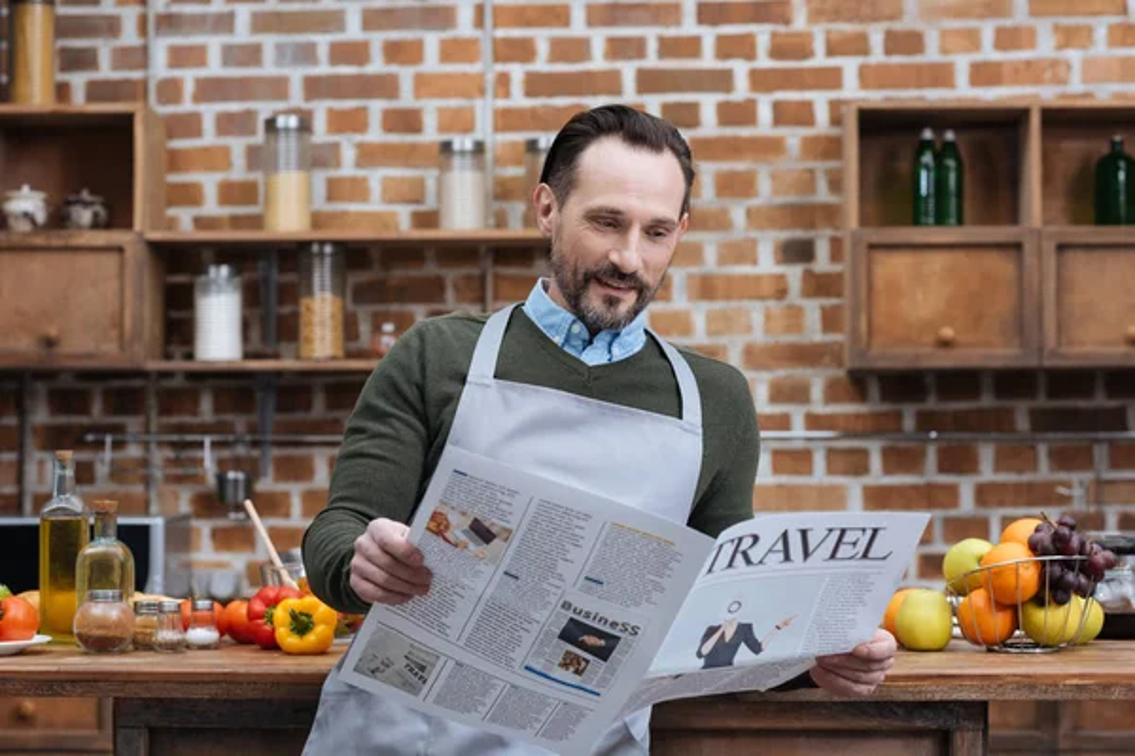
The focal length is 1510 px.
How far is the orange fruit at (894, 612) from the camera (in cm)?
221.3
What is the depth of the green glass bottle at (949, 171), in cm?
361.7
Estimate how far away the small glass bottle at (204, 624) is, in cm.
219.1
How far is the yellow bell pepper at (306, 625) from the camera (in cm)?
211.9
